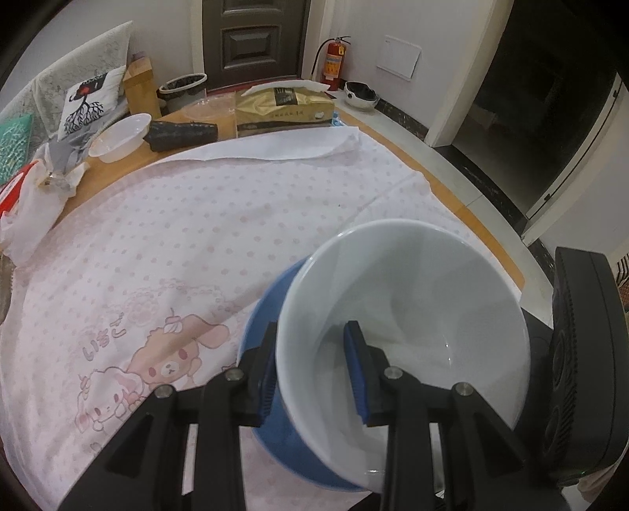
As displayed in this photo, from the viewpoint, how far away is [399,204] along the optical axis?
0.285 m

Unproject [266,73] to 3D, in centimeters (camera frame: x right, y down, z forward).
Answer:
(-39.6, -161.8, 151.4)

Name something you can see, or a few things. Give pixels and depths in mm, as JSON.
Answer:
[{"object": "bench", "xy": [449, 198], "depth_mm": 333}, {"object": "pink printed cloth", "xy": [197, 236], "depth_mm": 240}, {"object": "bowl", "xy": [413, 307], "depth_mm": 145}]

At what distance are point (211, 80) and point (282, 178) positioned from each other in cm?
180.3

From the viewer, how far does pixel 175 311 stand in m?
0.197

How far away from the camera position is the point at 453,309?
0.132 m

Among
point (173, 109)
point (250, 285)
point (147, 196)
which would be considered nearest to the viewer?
point (250, 285)

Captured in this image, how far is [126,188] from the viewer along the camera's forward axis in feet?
0.849

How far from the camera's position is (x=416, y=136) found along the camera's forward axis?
135.3 centimetres

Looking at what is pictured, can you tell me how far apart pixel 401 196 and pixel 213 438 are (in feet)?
1.032

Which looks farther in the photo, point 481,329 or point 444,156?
point 444,156

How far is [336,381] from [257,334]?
0.067 meters

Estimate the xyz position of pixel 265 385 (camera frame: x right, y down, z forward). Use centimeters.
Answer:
(-1.7, 4.2, 7.6)

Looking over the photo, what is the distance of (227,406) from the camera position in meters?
0.063

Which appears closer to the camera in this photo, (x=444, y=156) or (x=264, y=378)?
(x=264, y=378)

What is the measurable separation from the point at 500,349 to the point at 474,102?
9.657ft

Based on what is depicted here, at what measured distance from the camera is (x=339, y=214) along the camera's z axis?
277mm

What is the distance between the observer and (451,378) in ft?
0.405
